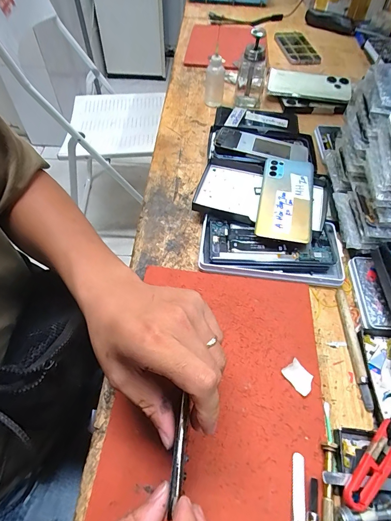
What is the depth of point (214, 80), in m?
0.59
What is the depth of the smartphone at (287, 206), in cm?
43.8
